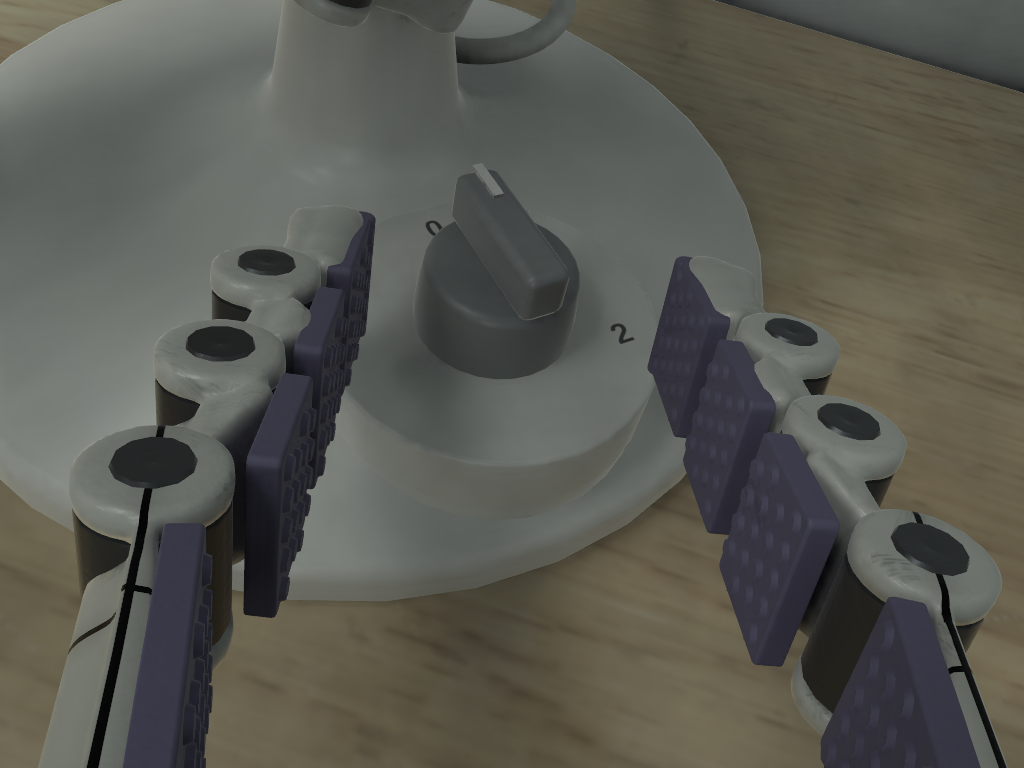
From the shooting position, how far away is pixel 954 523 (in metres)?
0.22

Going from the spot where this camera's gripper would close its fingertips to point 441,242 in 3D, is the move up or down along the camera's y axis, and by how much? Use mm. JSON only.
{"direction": "up", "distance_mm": 20}

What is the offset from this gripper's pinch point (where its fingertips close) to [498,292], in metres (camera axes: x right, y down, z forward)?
(-0.004, -0.010, 0.025)

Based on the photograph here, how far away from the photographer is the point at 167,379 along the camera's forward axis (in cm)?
10.7

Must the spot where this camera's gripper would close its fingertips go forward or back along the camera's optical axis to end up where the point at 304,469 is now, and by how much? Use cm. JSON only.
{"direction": "back", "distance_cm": 3.5}

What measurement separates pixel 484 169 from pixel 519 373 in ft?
0.13

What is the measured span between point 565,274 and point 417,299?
3.2cm

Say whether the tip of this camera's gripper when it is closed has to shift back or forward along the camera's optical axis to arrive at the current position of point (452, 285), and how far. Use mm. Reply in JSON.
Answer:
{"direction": "forward", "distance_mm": 24}

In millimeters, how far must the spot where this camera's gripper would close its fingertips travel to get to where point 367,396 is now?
39

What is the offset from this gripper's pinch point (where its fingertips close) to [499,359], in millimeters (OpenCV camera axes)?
(-4, 2, 27)

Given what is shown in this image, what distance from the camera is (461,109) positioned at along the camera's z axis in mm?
220

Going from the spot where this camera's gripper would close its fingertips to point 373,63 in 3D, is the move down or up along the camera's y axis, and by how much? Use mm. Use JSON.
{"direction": "up", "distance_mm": 58}

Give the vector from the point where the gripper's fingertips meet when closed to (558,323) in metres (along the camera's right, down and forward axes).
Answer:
(0.007, -0.005, 0.027)

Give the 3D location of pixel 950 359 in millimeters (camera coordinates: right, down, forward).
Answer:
(118, -7, 257)

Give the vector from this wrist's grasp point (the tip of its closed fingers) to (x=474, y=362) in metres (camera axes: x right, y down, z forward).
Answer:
(-0.008, 0.002, 0.029)

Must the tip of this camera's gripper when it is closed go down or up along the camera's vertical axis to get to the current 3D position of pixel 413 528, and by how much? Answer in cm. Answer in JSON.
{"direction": "down", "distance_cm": 3.4}

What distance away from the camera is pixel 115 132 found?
219 mm

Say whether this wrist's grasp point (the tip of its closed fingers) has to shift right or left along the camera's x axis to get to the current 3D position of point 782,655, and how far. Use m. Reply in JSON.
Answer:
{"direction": "right", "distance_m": 0.030}

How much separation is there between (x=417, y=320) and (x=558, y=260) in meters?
0.03

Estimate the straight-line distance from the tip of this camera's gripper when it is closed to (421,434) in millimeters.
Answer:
32
